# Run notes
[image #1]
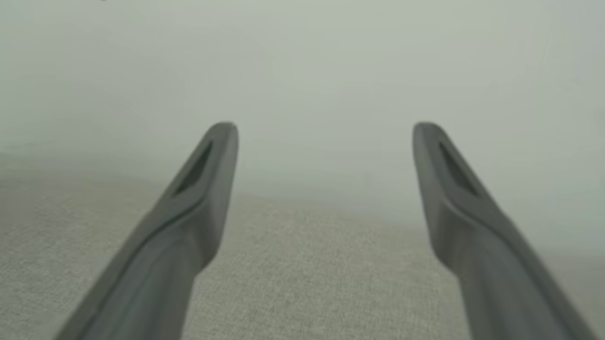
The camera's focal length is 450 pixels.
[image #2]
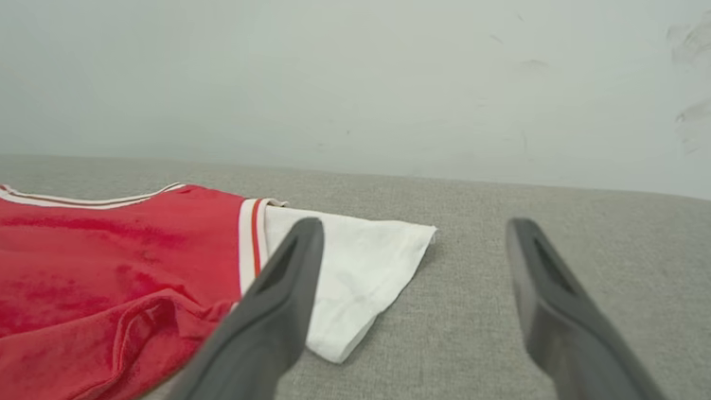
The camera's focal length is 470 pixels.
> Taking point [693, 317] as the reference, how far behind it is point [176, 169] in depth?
20 centimetres
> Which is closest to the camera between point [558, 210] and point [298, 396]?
point [298, 396]
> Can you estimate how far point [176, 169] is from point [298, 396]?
30 centimetres
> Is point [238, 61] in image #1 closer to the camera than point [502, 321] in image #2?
nope
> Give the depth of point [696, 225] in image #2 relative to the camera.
34 centimetres
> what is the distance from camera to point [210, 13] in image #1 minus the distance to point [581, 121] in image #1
9 centimetres
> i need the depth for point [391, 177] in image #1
57 centimetres
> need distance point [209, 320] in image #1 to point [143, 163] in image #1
46 centimetres
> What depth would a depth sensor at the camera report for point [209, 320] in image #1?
29 centimetres
